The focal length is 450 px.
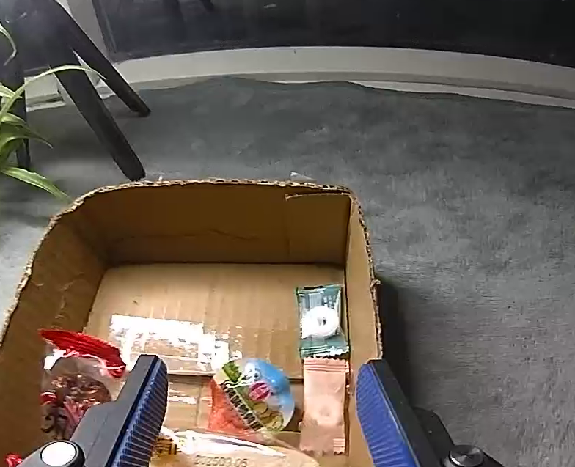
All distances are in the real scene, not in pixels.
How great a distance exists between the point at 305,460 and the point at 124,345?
13.0 centimetres

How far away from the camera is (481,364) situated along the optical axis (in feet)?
0.756

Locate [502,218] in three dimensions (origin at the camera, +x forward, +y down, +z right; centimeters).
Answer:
(29.9, -1.2, 15.4)

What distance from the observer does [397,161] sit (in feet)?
1.121

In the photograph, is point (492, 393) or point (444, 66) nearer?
point (492, 393)

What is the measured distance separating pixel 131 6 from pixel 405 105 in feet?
1.007

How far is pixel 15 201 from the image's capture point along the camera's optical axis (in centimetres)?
34.7

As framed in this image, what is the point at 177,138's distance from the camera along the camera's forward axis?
0.379 m

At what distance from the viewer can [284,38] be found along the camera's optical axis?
0.459m

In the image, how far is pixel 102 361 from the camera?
0.179 meters

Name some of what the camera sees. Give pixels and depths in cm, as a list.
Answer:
- green packet (320, 325): 24.1 cm
- open cardboard box (212, 215): 25.3 cm
- round jelly cup (266, 392): 20.3 cm
- pink packet (323, 406): 21.5 cm
- tripod (80, 83): 29.3 cm

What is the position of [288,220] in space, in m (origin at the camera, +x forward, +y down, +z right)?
(0.250, -0.007, 0.001)

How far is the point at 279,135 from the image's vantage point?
370 mm

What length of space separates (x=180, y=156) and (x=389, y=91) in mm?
203

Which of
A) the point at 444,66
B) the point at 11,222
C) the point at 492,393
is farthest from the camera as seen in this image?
the point at 444,66

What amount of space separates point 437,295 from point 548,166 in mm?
178

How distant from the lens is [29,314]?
204 millimetres
